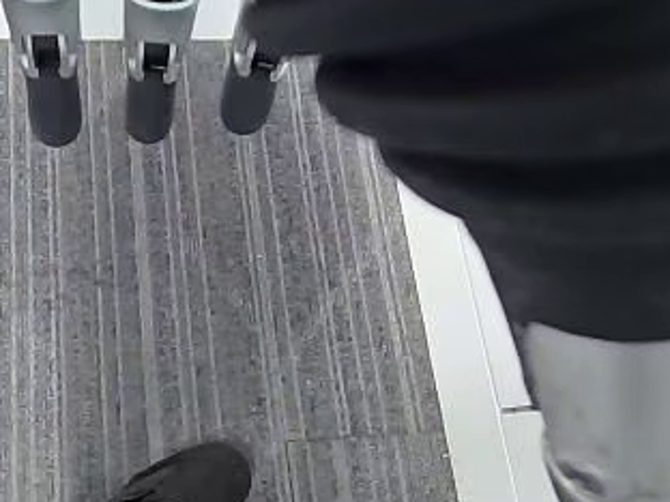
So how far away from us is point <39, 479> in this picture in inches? 21.5
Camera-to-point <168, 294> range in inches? 24.3
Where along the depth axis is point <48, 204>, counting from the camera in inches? 23.6
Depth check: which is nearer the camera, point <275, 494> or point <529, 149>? point <529, 149>
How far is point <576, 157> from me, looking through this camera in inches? 2.6
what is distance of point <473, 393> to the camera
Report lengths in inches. 23.7
